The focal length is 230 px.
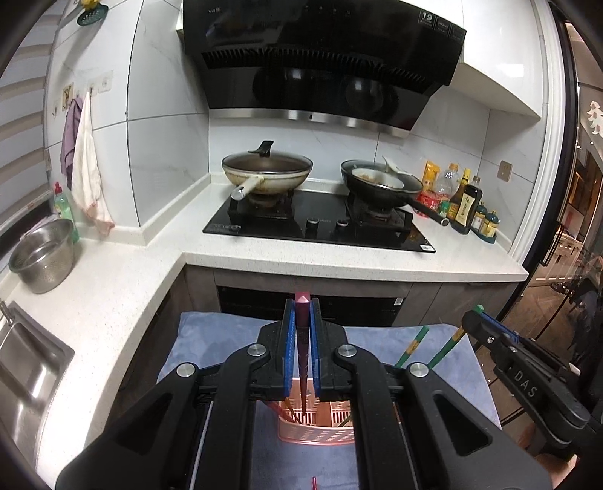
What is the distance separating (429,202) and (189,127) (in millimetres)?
1067

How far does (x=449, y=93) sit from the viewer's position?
79.9 cm

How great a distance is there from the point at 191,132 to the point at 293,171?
47.3 cm

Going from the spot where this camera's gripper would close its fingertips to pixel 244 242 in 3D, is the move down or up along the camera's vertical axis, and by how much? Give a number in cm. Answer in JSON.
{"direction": "up", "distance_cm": 4.1}

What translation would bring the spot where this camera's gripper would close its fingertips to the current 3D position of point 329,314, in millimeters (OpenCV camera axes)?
(86, 188, 581)

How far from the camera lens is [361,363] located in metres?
0.068

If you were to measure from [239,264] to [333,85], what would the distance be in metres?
0.723

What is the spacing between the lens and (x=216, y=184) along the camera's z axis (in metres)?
1.052

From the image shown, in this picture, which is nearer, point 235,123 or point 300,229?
point 300,229

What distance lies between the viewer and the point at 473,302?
0.716m

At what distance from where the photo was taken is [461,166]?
0.999 m

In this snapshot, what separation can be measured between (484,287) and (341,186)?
2.545 feet

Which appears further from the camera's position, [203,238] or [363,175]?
[363,175]

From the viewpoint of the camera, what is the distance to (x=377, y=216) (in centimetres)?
83.4

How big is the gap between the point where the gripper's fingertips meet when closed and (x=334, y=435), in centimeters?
23.6

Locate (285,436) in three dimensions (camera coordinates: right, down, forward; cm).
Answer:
(-2.5, 28.7, 25.8)

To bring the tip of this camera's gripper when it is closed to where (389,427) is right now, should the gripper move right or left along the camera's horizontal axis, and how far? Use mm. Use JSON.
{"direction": "right", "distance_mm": 22}

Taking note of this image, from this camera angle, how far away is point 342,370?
2.75 inches

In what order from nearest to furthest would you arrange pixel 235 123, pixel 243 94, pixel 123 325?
pixel 123 325 < pixel 243 94 < pixel 235 123

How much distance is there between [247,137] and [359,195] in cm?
57.8

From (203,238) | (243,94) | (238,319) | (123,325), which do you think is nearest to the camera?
(123,325)

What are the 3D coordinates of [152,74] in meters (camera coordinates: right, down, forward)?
(-0.418, -0.475, 0.412)

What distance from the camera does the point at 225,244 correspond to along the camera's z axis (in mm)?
617

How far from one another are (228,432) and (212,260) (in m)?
0.584

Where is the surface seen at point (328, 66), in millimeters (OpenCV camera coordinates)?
(93, -634, 643)

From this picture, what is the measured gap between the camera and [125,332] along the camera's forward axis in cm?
32.4

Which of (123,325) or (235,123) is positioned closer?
(123,325)
